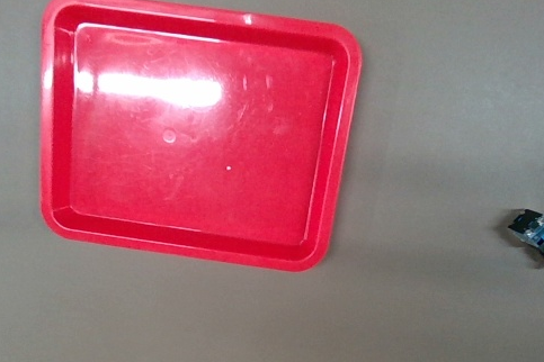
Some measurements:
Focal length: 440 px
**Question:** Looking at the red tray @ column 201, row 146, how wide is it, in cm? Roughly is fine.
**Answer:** 33 centimetres

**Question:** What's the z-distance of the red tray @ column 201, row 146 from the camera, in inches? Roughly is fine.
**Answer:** 20 inches

